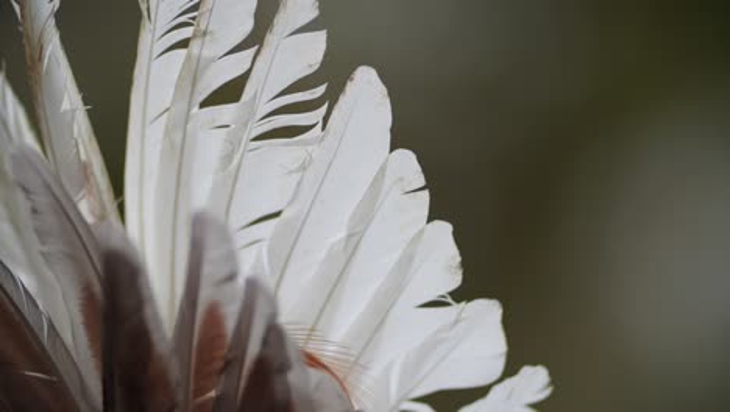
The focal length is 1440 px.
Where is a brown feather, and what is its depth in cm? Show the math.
Position in the image: (64, 256)
Edges: (27, 147), (99, 400)
Size in pixels = sqrt((99 - 27)^2 + (400 - 147)^2) = 263 px
True size ≈ 10.0 cm
Distance = focal length * true size / size in pixels = 1440 * 10.0 / 263 = 54.8 cm
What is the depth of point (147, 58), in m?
0.621
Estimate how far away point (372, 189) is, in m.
0.613
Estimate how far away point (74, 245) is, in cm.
54.6
